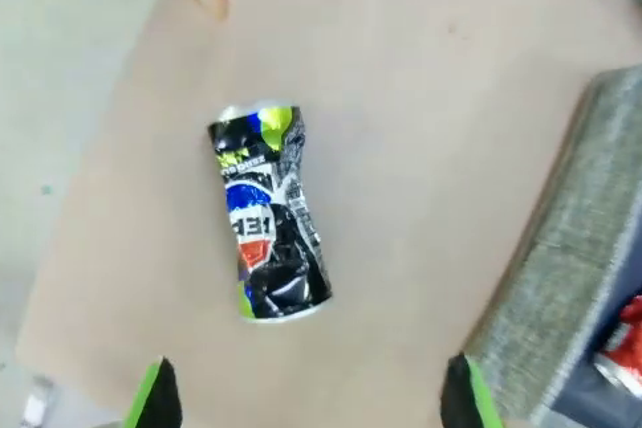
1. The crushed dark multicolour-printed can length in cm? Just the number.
11
